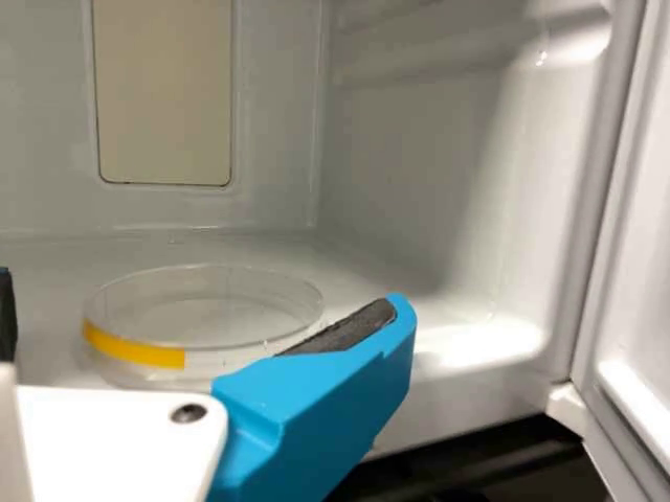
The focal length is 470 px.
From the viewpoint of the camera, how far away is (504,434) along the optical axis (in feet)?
0.756

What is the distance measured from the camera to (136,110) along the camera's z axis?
0.382 metres

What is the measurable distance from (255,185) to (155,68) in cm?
12.5

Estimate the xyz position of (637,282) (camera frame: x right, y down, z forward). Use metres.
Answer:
(0.123, 0.013, 0.193)

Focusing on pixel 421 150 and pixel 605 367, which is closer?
pixel 605 367

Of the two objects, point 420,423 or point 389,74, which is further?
point 389,74

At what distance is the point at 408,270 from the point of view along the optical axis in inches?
13.38

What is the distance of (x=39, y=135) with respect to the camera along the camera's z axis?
0.355 meters

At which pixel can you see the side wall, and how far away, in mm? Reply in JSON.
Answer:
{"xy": [420, 187], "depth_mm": 322}

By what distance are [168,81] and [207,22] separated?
0.057 metres

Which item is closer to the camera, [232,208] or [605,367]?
[605,367]

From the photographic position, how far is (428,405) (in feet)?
0.690

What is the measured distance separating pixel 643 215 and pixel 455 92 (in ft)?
0.435

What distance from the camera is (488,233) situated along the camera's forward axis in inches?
10.36

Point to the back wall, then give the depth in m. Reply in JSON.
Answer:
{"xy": [277, 126], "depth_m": 0.430}

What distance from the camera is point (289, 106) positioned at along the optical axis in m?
0.430

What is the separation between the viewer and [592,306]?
0.214m

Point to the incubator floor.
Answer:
[387,281]

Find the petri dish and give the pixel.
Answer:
(241, 307)

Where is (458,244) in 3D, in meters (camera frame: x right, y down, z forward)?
(0.075, -0.004, 0.288)

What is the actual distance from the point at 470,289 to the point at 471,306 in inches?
0.43
